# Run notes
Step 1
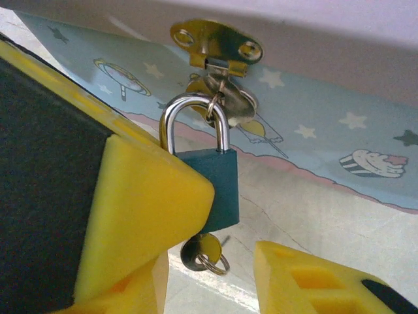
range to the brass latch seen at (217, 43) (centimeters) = 6.6
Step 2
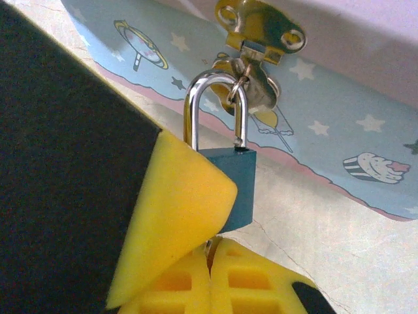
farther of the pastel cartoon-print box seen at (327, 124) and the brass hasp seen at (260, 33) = pastel cartoon-print box
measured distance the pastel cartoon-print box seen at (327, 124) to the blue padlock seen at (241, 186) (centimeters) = 3.9
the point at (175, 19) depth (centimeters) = 8.4
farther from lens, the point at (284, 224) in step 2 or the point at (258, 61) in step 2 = point at (284, 224) in step 2
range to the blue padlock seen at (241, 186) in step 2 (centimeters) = 7.8
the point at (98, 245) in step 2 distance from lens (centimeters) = 4.3
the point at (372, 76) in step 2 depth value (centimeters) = 6.2
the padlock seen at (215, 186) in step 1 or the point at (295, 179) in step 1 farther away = point at (295, 179) in step 1
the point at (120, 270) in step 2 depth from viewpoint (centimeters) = 4.6
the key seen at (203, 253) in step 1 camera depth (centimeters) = 8.2
